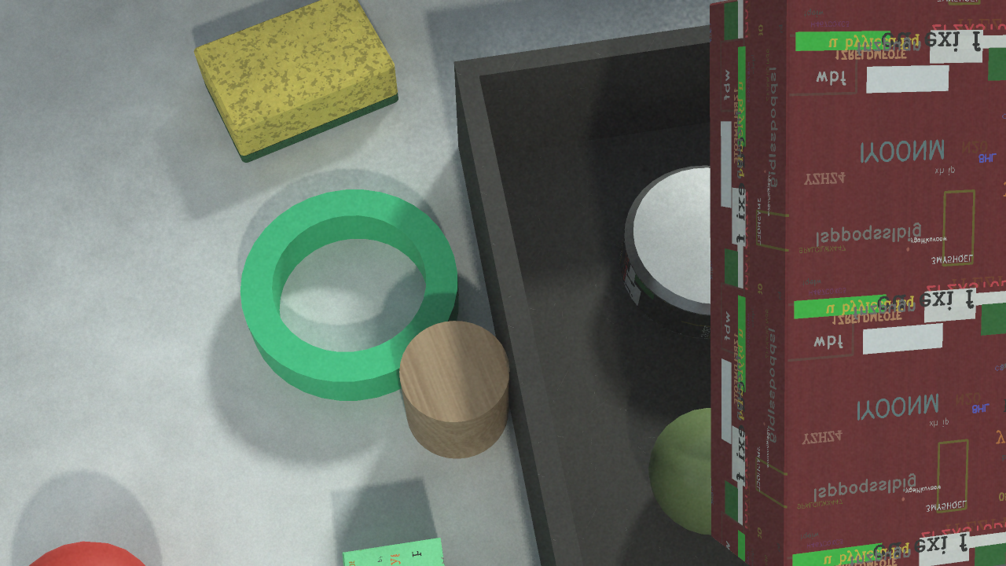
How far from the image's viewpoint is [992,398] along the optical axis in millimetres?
433

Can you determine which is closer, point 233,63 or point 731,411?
point 731,411

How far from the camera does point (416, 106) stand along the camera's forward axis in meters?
0.695

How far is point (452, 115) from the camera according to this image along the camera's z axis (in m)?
0.692

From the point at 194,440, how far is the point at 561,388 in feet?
0.590

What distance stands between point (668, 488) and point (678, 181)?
16.3cm

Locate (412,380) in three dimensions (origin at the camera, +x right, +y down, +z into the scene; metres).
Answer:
(-0.041, 0.044, 0.567)

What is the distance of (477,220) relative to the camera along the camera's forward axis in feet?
2.064

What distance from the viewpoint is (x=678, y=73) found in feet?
2.104

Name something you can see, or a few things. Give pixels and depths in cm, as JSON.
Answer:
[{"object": "sponge", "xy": [297, 75], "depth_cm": 66.3}]

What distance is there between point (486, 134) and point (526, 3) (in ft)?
0.534

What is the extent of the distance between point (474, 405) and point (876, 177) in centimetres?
22.2

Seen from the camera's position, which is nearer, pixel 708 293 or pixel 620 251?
pixel 708 293

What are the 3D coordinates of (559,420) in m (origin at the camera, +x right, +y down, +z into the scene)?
(0.028, 0.067, 0.607)

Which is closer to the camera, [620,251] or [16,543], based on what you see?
[16,543]

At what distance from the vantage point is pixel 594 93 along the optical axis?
643mm

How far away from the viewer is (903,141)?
411mm

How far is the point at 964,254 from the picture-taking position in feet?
1.387
